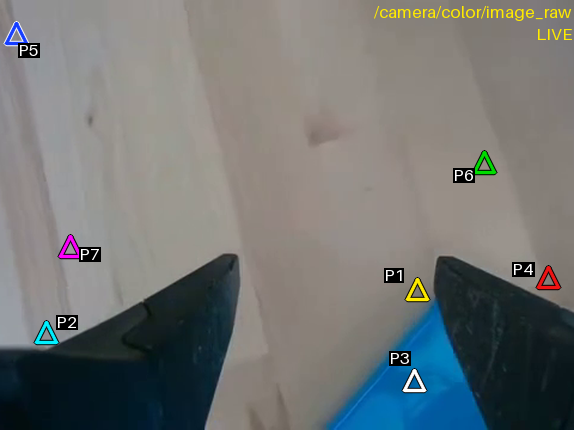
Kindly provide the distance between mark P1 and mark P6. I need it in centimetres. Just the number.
7.4
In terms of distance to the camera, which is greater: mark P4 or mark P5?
mark P5
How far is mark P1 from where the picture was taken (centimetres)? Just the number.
18.7
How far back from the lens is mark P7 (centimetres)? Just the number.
20.2
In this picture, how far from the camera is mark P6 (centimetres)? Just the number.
19.4
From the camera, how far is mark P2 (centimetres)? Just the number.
19.6
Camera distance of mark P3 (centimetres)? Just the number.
17.4
